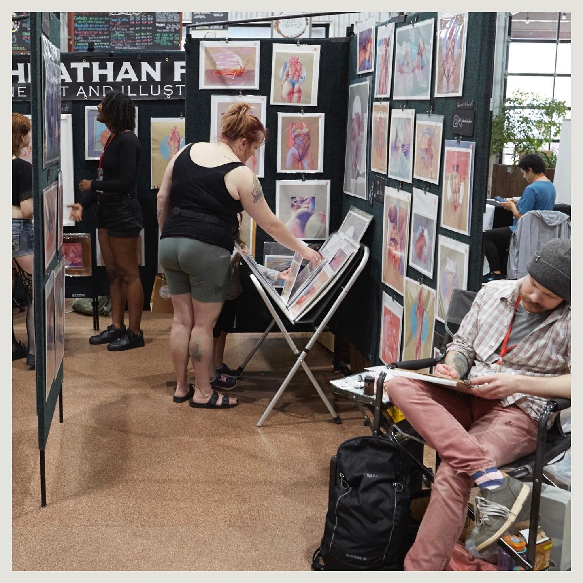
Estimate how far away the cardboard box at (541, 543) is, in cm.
229.9
